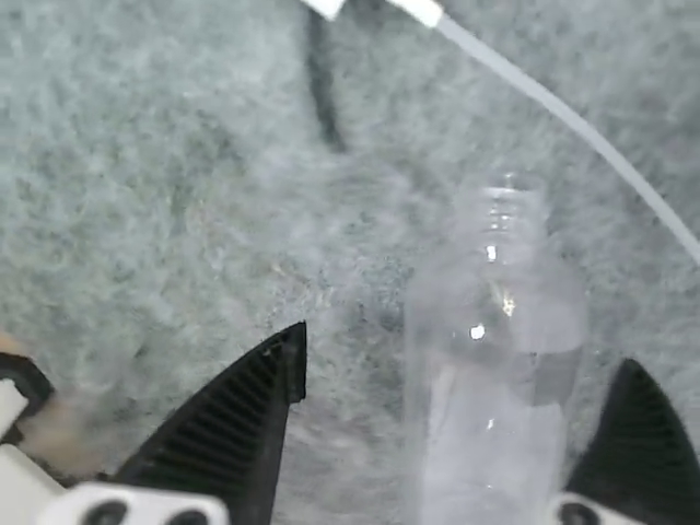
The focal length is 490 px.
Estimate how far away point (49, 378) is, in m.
0.151
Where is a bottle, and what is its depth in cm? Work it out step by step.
Location: (497, 303)
Edges: (406, 348), (581, 348)
Span in pixels = 581 - 406 = 175 px
Physical span ≈ 5.1 cm
Distance = focal length × physical span / span in pixels = 490 × 5.1 / 175 = 14.3 cm
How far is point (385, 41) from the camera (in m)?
0.112
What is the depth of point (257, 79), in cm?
11.4
